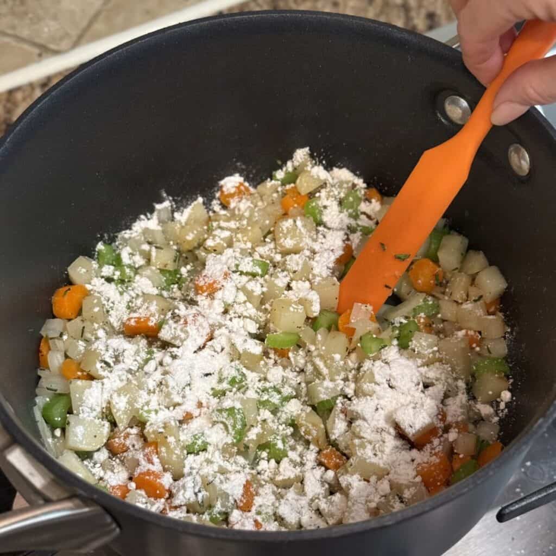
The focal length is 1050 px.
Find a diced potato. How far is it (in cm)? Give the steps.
Position in the image: (86, 433)
Edges: (65, 433), (109, 434)
Span in pixels = √((109 - 65)² + (434 - 433)²) = 44 px
Physical span ≈ 2.0 cm
Depth = focal length × physical span / span in pixels = 1050 × 2.0 / 44 = 47.7 cm
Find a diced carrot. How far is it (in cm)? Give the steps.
Position in the image: (435, 471)
Edges: (426, 488), (444, 454)
Span in pixels = √((444 - 426)² + (488 - 454)²) = 38 px
Physical span ≈ 1.7 cm
Depth = focal length × physical span / span in pixels = 1050 × 1.7 / 38 = 47.0 cm
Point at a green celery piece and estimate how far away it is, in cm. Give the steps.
Position in the image: (232, 421)
Edges: (221, 408), (244, 436)
Span in pixels = √((244 - 221)² + (436 - 408)²) = 36 px
Physical span ≈ 1.7 cm
Depth = focal length × physical span / span in pixels = 1050 × 1.7 / 36 = 49.6 cm
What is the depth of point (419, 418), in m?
0.470
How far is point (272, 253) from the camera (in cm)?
53.5
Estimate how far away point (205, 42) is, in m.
0.490
